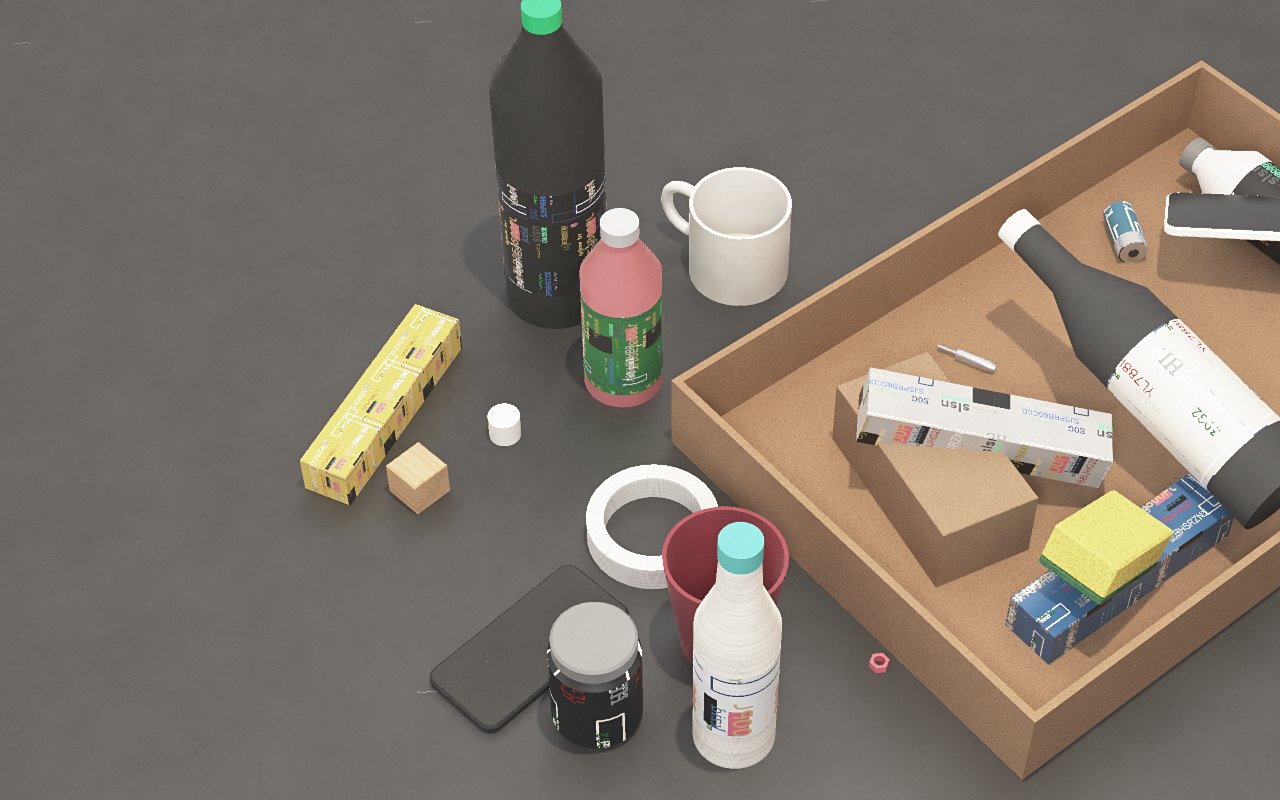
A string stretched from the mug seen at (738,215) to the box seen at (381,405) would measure 36 cm.
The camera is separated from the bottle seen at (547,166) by 175 cm.
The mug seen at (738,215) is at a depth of 194 cm.
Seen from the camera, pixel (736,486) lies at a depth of 176 cm.
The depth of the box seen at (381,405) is 180 cm.
